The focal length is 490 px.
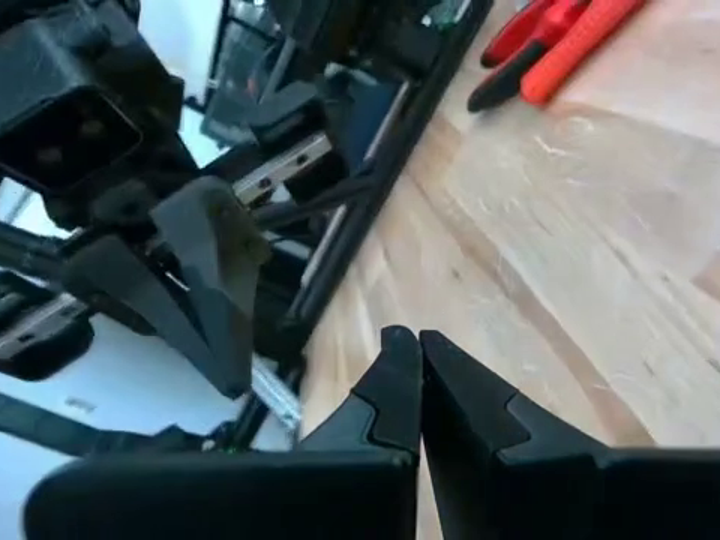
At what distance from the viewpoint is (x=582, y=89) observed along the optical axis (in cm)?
25.5

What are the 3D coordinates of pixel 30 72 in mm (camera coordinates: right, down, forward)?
(-109, -65, 163)

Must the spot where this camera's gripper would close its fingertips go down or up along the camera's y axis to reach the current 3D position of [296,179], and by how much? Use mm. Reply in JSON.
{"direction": "up", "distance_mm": 61}

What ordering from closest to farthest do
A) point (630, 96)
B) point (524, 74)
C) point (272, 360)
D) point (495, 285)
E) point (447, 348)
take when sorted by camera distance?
1. point (447, 348)
2. point (630, 96)
3. point (495, 285)
4. point (524, 74)
5. point (272, 360)

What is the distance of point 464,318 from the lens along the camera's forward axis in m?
0.276

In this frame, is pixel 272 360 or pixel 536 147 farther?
pixel 272 360

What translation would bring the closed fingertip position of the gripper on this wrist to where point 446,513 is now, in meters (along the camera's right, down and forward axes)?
(0.000, 0.021, -0.029)

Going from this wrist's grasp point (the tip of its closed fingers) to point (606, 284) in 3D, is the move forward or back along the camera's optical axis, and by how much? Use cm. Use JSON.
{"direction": "forward", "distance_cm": 7.9}

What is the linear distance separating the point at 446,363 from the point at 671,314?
0.113m

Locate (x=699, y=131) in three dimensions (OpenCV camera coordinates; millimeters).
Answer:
(126, -51, 174)

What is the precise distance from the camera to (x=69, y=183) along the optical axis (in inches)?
7.56

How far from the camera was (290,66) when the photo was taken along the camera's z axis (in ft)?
2.610

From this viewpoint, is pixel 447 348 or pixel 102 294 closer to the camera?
pixel 447 348

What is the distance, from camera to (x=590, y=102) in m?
0.244

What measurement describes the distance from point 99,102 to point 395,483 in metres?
0.185

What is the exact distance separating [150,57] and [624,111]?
203 mm

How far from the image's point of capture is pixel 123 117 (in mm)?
186

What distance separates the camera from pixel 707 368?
0.456ft

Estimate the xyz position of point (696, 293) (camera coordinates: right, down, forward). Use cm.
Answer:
(10.8, 0.7, 15.1)

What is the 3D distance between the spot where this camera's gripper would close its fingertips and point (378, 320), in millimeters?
292

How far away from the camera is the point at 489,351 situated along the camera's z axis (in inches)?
9.49

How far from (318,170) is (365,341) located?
0.206 meters

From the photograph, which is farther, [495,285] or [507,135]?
[507,135]

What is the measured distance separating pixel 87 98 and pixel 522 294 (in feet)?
0.648

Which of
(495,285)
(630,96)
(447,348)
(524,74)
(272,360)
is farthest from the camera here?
(272,360)

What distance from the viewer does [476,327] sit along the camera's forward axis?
0.856 ft

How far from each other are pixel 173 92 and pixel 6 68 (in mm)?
60
